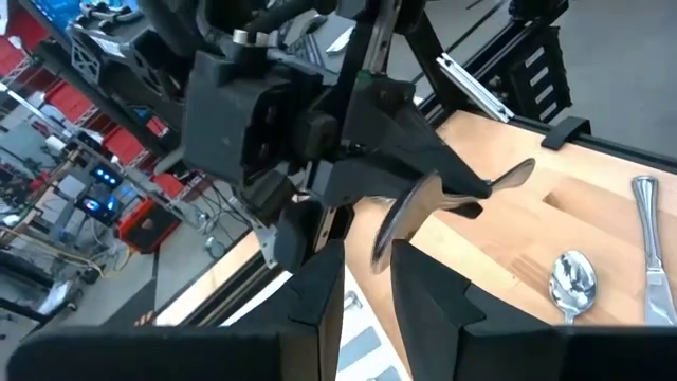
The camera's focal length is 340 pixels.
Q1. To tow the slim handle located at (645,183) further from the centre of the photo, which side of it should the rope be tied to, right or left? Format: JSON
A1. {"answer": "right"}

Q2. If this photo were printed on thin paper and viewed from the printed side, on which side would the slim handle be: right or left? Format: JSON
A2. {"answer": "right"}

